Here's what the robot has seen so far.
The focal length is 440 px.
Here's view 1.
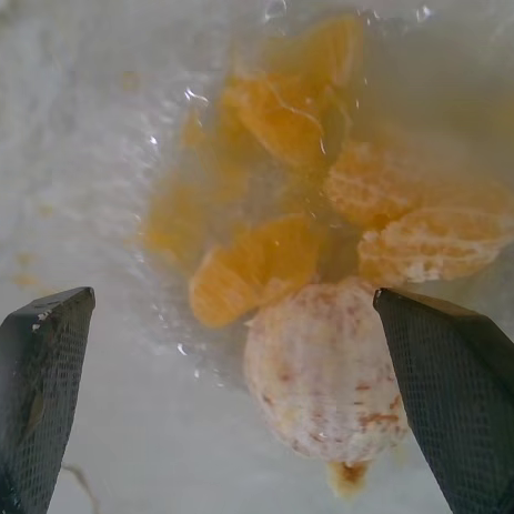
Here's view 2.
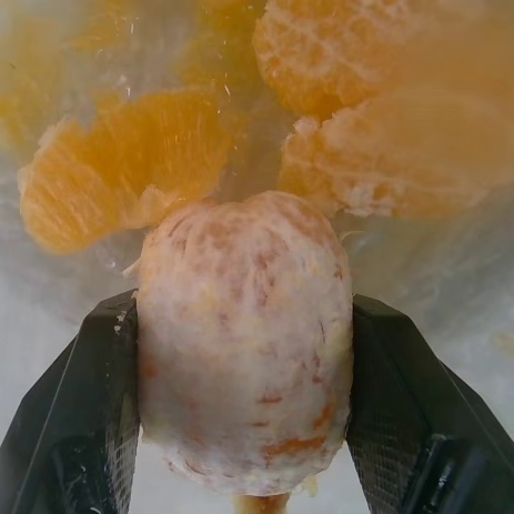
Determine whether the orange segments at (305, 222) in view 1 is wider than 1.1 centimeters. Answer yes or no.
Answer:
yes
